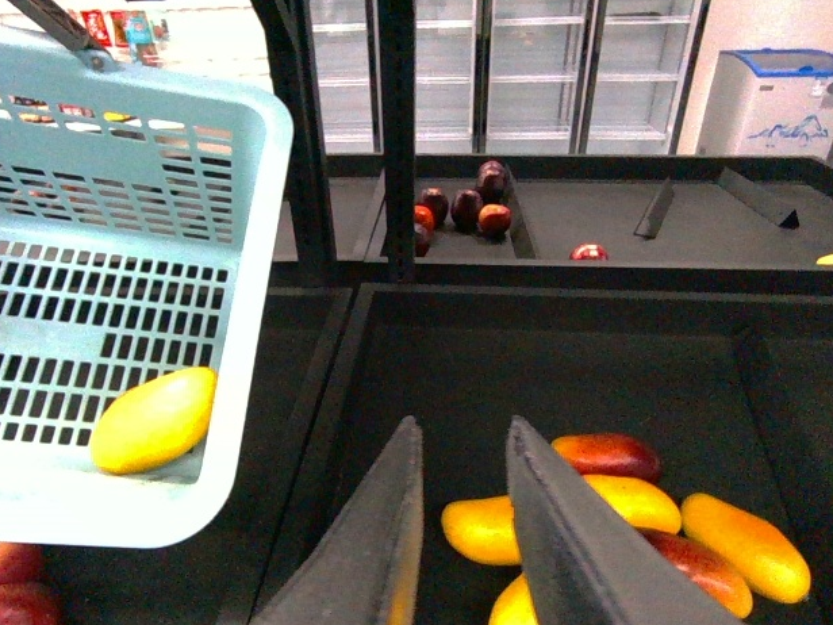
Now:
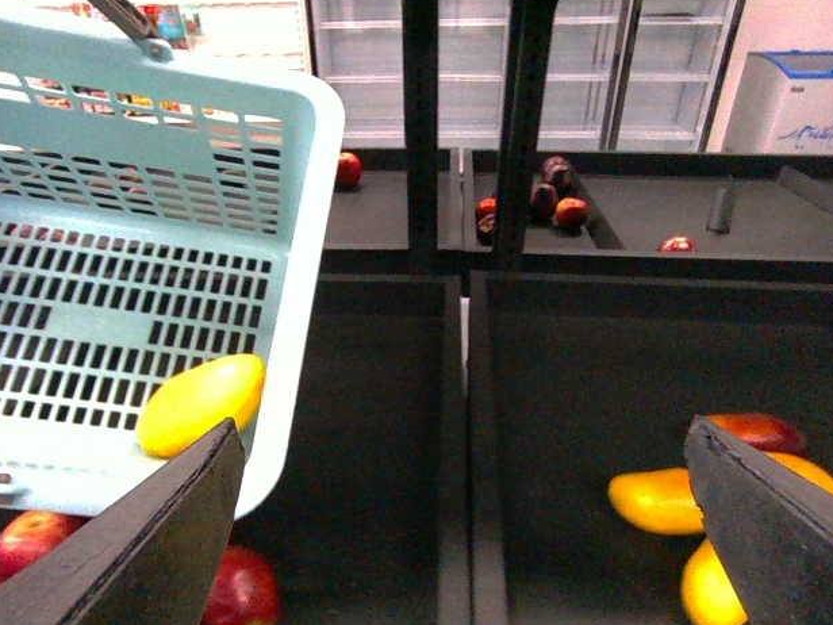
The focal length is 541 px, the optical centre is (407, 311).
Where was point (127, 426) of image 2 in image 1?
[80, 442]
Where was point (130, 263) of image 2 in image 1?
[80, 274]
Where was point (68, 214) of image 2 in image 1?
[13, 225]
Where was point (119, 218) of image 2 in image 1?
[67, 228]
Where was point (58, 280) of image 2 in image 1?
[4, 294]
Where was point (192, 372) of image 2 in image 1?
[147, 385]
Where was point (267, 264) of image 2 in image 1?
[222, 273]
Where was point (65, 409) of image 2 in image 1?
[14, 426]
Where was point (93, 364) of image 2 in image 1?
[43, 379]
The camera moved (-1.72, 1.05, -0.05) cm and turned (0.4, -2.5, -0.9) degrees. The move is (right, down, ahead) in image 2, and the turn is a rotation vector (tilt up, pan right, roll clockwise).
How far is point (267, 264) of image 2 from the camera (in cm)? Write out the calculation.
In image 1: (222, 273)
Lens distortion: small
Corrected for the turn = (222, 273) rotated by (-0.4, 2.5, 0.9) degrees = (249, 275)
Shift in x = 249 − 267 = -18 px
Pixels from centre = 249 − 407 = -158 px
Depth = (focal length × move right − pixels from centre × move ahead) / shift = (541 × (-1.72) − (-158) × (-0.05)) / (-18) = (-930.52 − 7.9) / (-18) = -938.42 / (-18) = 52.1 cm
